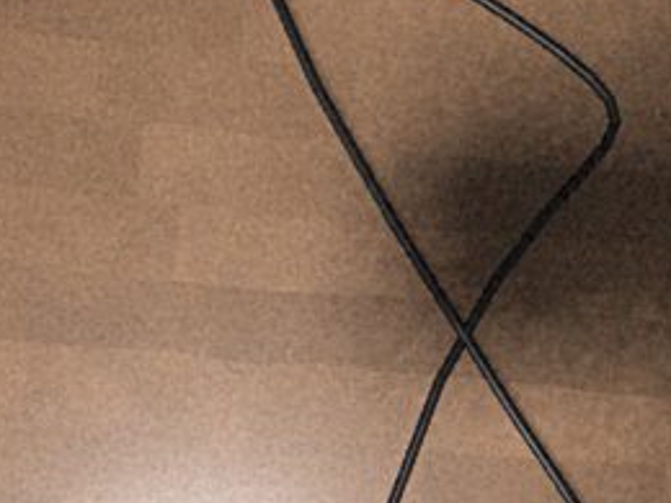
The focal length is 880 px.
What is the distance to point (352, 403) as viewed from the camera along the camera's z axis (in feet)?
0.733

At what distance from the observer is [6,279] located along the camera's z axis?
0.231 m

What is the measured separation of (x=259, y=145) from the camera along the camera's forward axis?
22.8 centimetres

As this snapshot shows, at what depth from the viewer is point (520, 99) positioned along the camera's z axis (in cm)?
22.4

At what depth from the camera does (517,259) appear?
0.219 meters

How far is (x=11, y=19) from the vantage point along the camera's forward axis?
0.768 ft
